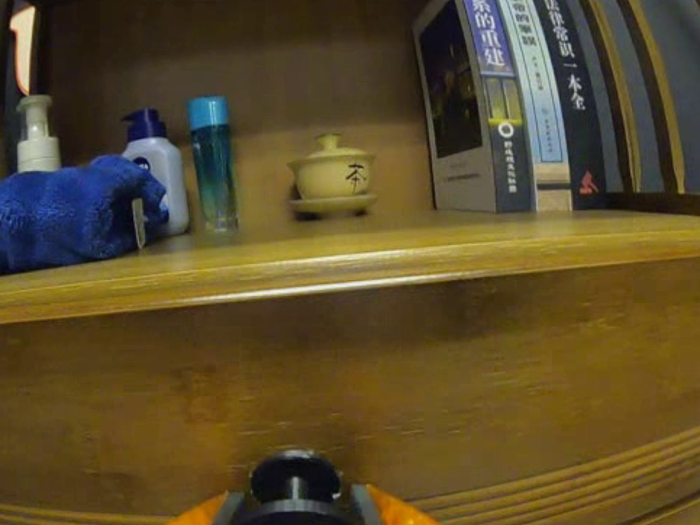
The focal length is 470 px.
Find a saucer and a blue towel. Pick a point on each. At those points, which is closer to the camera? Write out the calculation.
Saucer: pixel (326, 206), depth ~ 38.7 cm
Blue towel: pixel (36, 221), depth ~ 19.9 cm
Comparison: 19.9 < 38.7
Closer to the camera: blue towel
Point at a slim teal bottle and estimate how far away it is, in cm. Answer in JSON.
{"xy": [210, 137], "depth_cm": 37.2}
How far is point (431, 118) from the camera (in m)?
0.415
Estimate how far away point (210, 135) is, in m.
0.371
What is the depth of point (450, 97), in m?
0.352
